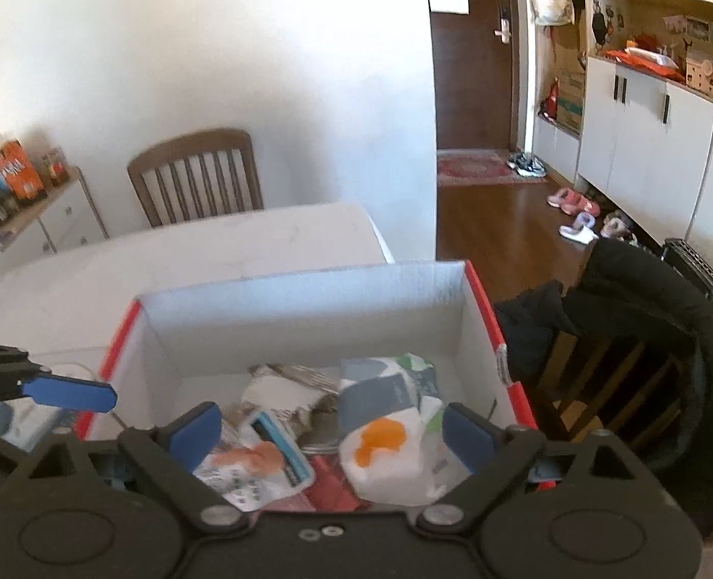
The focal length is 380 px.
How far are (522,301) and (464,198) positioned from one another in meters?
1.79

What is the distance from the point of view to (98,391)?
17.5cm

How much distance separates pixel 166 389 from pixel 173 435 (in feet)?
0.84

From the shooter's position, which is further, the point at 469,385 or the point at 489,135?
the point at 489,135

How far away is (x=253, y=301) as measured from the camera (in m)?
0.29

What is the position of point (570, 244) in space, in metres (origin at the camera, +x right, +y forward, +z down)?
(1.158, 1.798, -0.263)

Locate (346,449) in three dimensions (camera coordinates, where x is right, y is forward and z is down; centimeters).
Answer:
(-0.5, 21.2, 9.6)

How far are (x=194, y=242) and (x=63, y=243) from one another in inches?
33.85

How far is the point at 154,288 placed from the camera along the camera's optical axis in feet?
1.57

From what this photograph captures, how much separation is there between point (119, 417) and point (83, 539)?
242 mm

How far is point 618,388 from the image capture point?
45.9cm

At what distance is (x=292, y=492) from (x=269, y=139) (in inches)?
45.44

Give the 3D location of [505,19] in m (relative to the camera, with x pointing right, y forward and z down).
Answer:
(1.137, 2.123, -2.035)

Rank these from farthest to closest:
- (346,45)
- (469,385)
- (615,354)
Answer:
(346,45)
(615,354)
(469,385)

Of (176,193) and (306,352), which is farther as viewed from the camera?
(176,193)

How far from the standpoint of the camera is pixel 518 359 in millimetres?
616

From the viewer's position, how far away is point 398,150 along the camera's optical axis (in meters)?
1.22

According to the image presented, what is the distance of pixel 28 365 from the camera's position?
145 mm

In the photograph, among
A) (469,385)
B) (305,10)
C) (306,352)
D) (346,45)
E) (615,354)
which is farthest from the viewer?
(346,45)

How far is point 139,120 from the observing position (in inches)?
40.95

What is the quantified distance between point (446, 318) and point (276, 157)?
106.4cm

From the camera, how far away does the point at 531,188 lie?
2.34 m

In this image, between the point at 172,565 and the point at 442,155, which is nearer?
the point at 172,565
